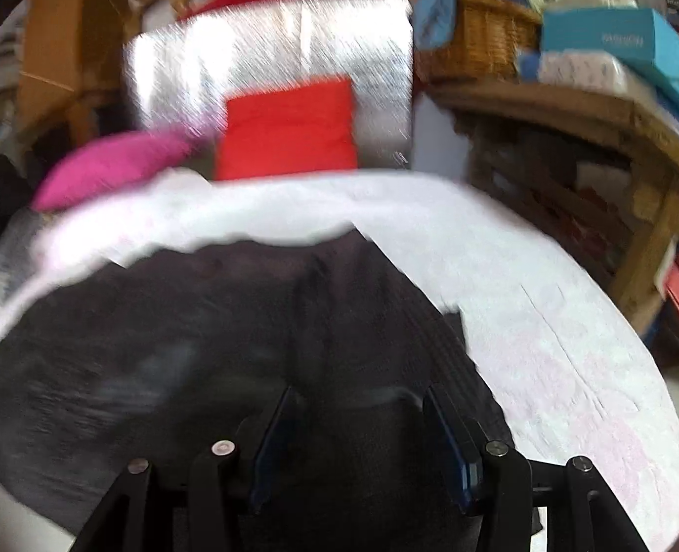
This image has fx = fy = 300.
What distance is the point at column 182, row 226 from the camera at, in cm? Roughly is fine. 51 centimetres
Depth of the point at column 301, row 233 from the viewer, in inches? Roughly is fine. 16 inches
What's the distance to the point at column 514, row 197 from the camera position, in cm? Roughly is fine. 84 centimetres
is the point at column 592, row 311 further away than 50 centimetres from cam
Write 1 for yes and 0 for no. 0
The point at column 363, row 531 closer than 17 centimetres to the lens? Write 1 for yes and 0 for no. 1
